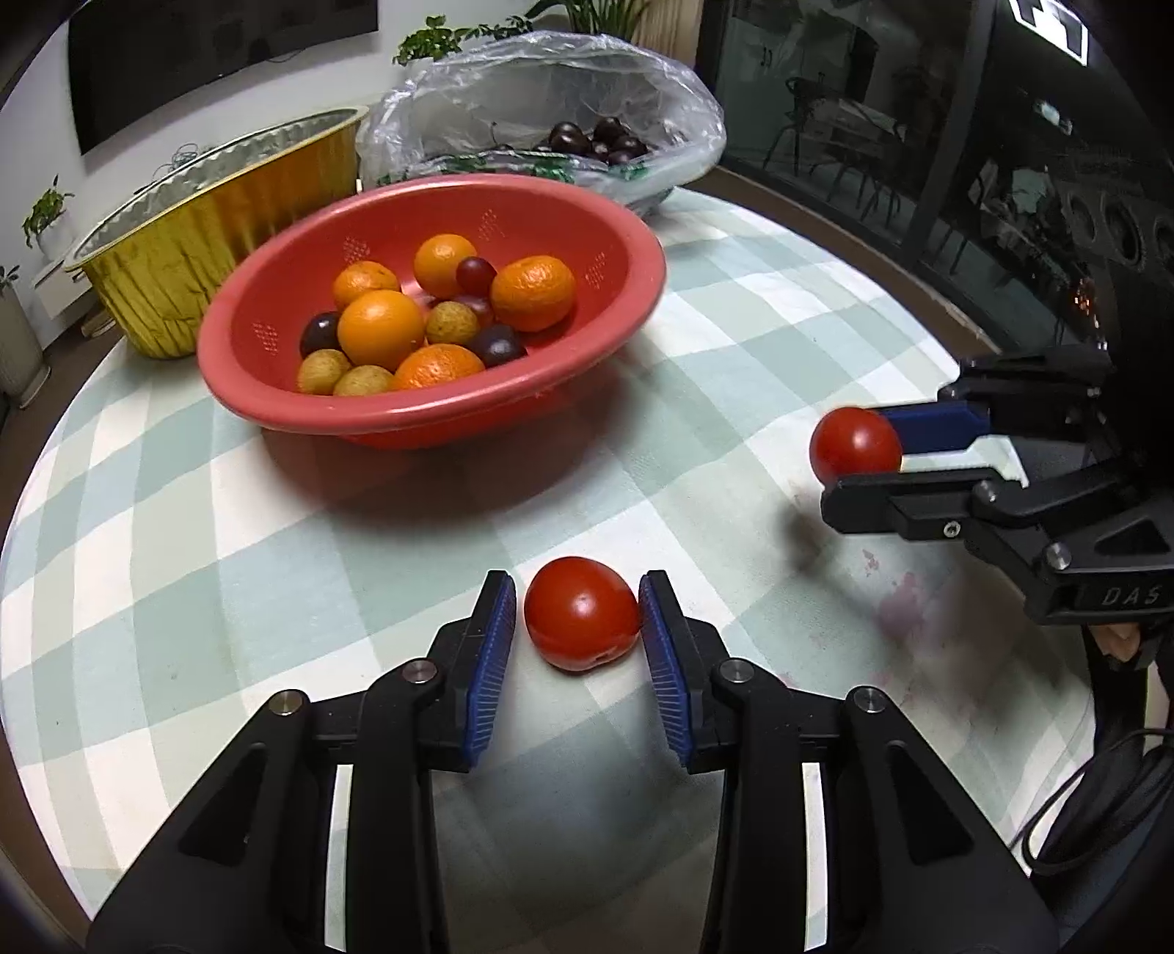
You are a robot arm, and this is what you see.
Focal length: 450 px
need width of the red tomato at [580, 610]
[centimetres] About 2.9 cm
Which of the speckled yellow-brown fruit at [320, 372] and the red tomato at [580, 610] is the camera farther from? The speckled yellow-brown fruit
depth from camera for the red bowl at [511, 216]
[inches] About 8.6 in
